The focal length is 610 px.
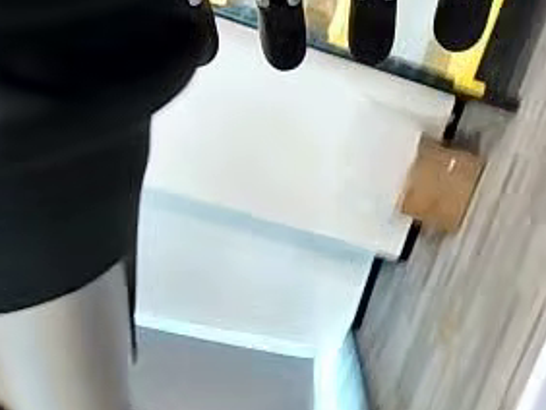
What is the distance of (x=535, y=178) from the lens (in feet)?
4.207

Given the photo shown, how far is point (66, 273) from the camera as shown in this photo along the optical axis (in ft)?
0.224

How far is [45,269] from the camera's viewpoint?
0.218 ft

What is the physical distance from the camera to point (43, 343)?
2.81 inches

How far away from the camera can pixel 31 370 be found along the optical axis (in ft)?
0.237

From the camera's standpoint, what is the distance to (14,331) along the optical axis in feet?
0.228

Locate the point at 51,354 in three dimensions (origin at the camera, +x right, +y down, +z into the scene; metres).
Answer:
(-0.024, 0.016, 0.072)

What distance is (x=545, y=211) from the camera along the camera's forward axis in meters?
1.219

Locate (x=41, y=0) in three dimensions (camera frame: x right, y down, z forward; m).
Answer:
(-0.018, -0.016, 0.050)

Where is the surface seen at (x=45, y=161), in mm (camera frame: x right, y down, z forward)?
(-21, -4, 59)

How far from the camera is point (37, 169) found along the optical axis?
5.9 centimetres

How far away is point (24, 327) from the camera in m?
0.070
